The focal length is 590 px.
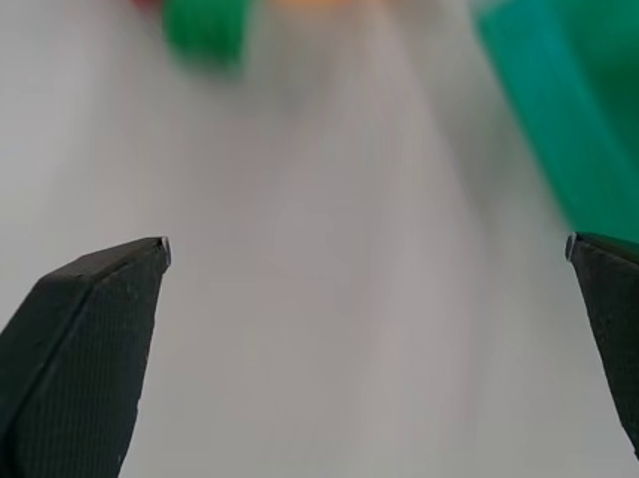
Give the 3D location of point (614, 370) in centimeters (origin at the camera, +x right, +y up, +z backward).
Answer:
(4.4, -2.0, -8.7)

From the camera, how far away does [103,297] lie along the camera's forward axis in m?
0.077

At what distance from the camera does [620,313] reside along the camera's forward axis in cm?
8.5

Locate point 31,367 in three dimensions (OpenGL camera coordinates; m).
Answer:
(-0.030, -0.013, -0.063)

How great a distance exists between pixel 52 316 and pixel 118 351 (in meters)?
0.014

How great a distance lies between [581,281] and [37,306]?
83mm

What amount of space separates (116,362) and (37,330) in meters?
0.016

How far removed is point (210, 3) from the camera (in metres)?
0.211

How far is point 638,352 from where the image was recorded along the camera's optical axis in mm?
80

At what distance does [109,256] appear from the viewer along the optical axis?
0.090 m

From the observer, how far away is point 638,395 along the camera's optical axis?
8.0cm

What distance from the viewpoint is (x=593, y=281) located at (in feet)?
0.309

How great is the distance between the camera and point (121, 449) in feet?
0.278

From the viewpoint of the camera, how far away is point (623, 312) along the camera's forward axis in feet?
0.276

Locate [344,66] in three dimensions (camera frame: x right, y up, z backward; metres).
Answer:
(0.010, 0.074, -0.248)
